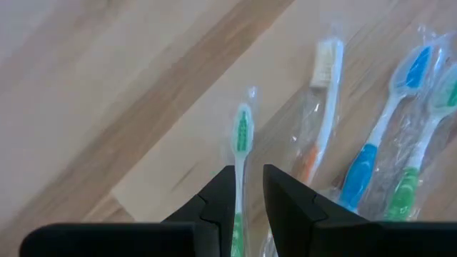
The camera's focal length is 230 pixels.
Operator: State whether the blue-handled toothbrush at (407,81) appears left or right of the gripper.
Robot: In this image, the blue-handled toothbrush at (407,81) sits on the gripper's right.
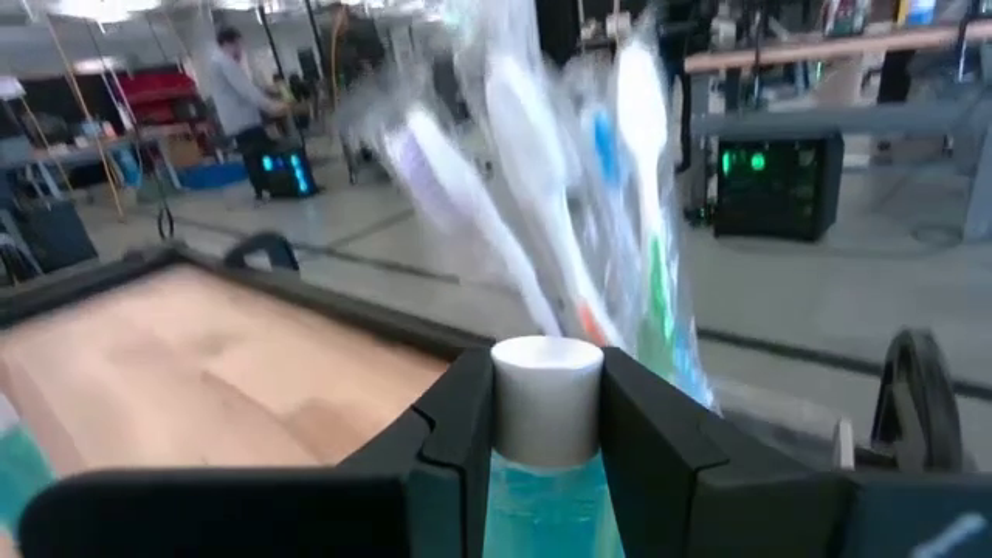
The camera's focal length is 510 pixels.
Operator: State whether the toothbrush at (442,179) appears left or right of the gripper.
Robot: In this image, the toothbrush at (442,179) sits on the gripper's left.
